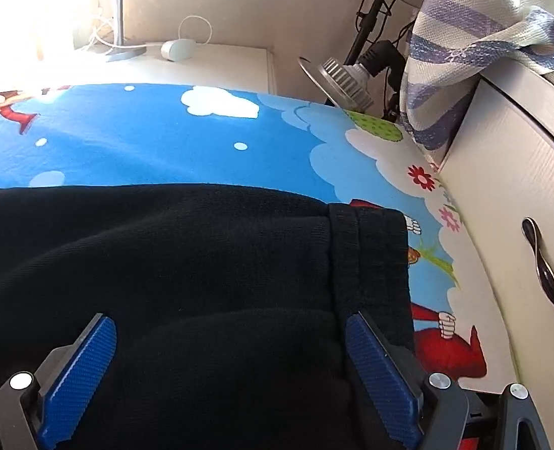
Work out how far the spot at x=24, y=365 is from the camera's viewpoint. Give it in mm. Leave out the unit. 94
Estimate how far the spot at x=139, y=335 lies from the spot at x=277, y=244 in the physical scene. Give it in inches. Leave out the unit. 3.0
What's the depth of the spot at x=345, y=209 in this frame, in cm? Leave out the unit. 16.8
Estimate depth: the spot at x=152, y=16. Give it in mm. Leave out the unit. 600
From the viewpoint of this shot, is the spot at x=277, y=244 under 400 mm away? Yep
